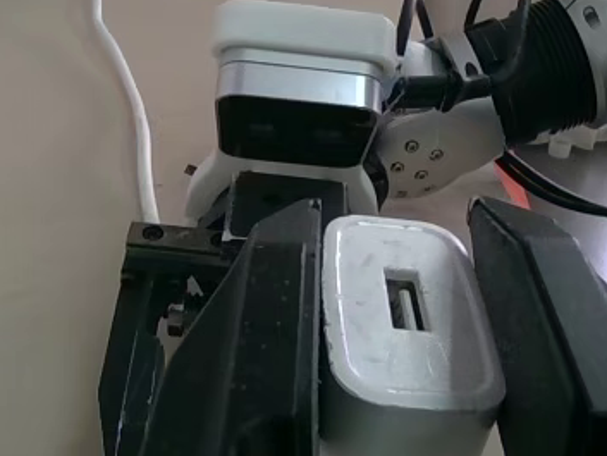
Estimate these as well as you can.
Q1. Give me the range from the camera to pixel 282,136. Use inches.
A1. Roughly 7 in.

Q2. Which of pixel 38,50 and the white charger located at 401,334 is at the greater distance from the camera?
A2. Pixel 38,50.

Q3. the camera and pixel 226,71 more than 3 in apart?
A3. Yes.

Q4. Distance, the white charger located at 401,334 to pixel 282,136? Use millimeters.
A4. Roughly 114 mm.

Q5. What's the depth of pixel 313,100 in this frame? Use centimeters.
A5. Roughly 17 cm.

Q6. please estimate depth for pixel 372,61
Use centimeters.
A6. Roughly 18 cm.

